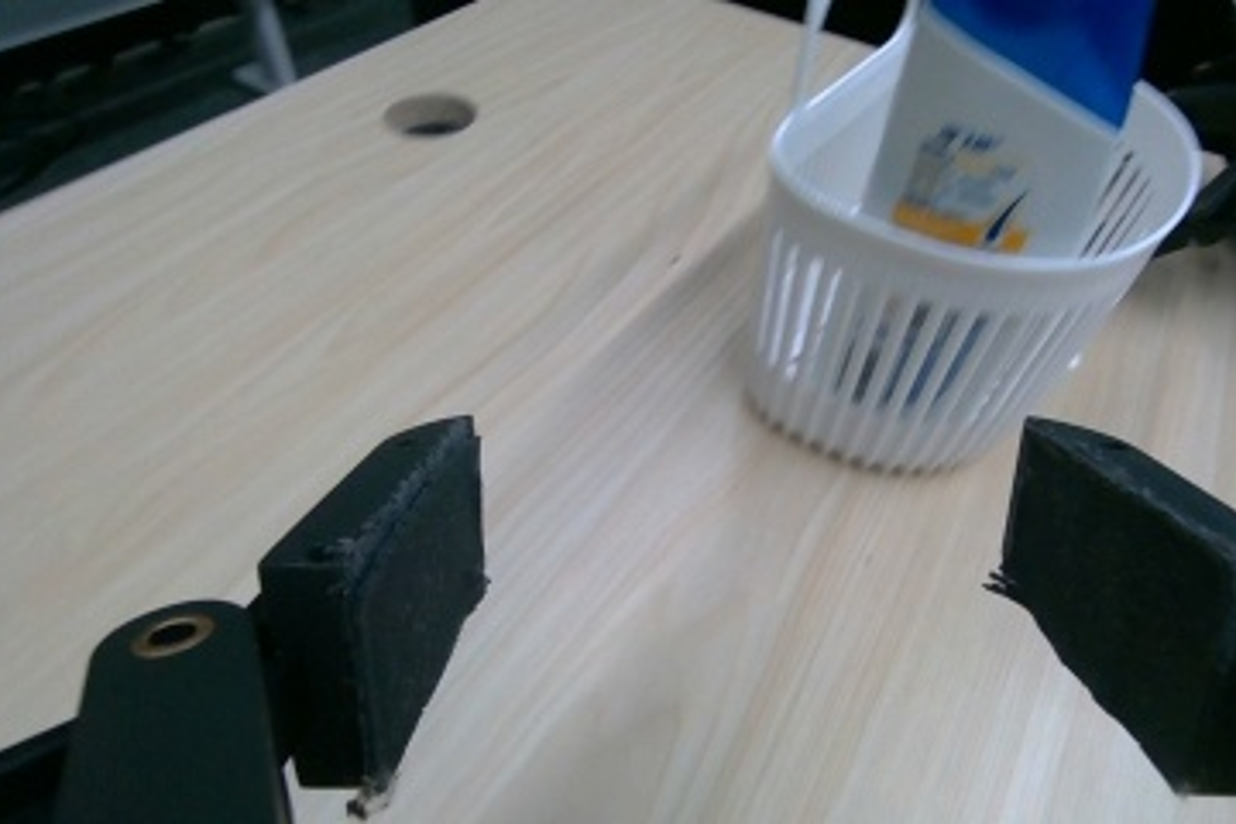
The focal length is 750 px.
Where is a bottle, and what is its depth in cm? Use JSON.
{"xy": [997, 163], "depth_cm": 18.8}
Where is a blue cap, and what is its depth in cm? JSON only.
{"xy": [1072, 42], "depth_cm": 16.9}
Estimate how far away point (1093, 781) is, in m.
0.207
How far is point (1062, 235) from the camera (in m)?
0.202
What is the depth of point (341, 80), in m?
0.426
